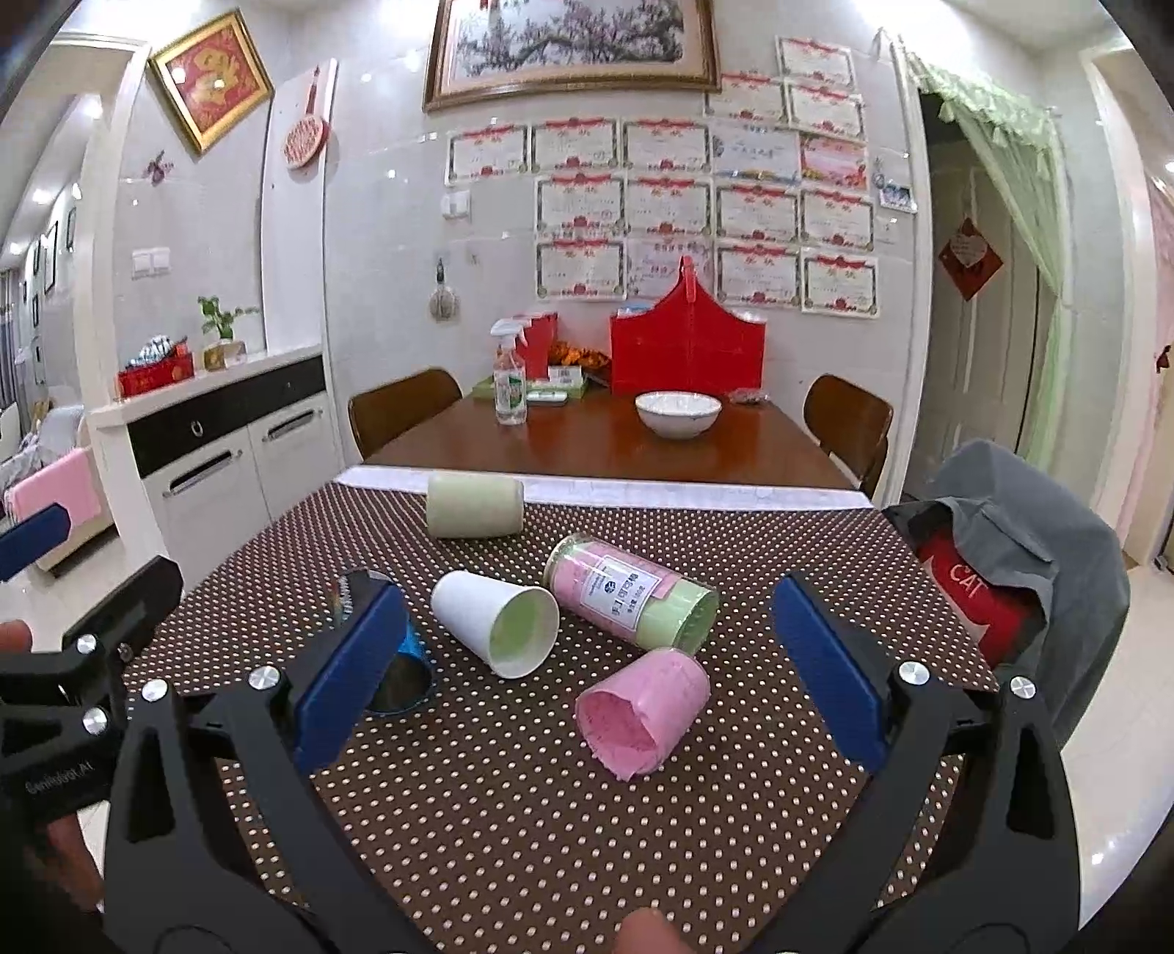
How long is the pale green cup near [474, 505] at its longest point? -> 0.111 meters
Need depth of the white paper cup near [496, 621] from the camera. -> 0.289 meters
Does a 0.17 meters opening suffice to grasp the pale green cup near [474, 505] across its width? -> Yes
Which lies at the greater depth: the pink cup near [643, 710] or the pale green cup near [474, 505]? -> The pale green cup
